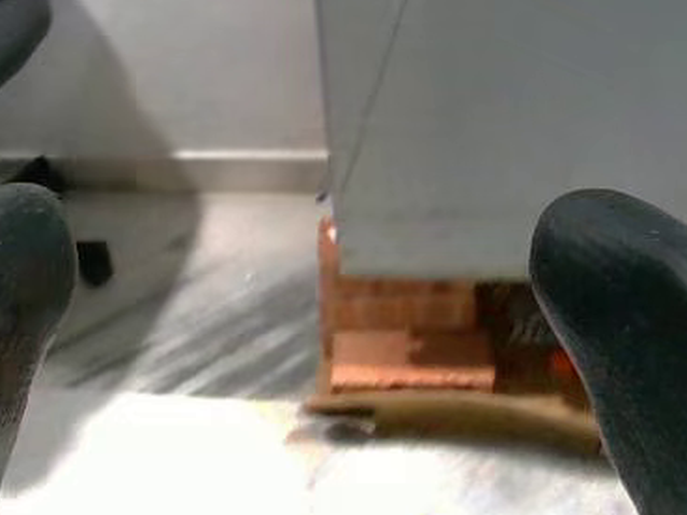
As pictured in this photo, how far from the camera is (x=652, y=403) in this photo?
82mm

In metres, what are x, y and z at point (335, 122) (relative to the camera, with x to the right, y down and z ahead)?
(-0.009, -0.141, 0.785)

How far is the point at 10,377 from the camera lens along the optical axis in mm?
79

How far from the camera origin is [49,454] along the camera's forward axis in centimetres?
98.9

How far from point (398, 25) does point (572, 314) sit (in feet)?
2.14

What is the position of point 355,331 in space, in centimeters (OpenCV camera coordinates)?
(1.5, 9.6, 103.7)

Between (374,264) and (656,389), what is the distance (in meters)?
0.81

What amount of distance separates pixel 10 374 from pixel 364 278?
2.726ft

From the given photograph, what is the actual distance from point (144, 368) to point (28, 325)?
105.0cm

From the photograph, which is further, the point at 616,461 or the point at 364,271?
the point at 364,271

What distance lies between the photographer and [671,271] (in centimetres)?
7.9

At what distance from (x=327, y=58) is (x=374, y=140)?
10.3cm

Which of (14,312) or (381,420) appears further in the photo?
(381,420)

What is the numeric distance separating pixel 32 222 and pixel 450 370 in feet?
3.03

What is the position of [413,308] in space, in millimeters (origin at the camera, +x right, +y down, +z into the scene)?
(89, 64, 1014)

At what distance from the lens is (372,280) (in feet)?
3.25

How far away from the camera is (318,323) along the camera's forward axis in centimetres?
114.0

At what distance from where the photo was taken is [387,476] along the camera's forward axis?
0.95 meters

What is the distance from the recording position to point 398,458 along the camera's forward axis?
967 mm

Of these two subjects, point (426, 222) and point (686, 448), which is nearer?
point (686, 448)

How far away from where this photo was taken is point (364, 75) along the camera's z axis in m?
0.75
